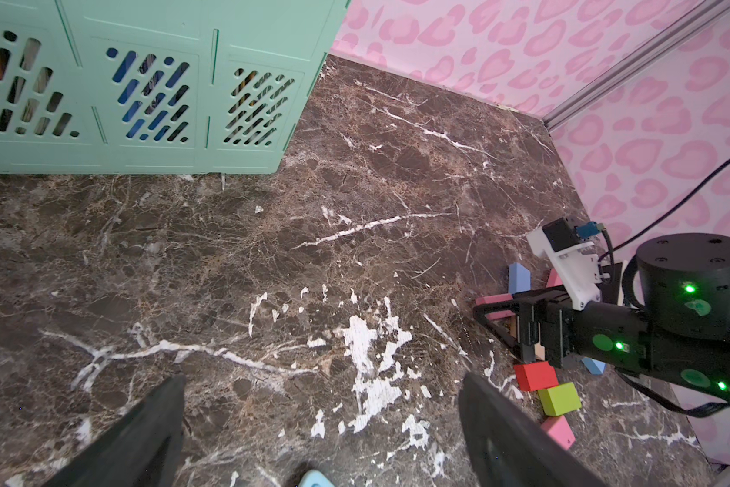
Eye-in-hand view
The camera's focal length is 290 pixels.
Should a helper move the green file organizer seen at (93,68) left or right, as seen here, to put it in line with the gripper?
Answer: Right.
In this photo, with respect to the green file organizer seen at (93,68), does the pink building block seen at (496,315) appear left or right?
Answer: Right.
Seen from the camera, does the green file organizer seen at (93,68) appear closer or farther than the pink building block seen at (496,315)?
Answer: Closer.
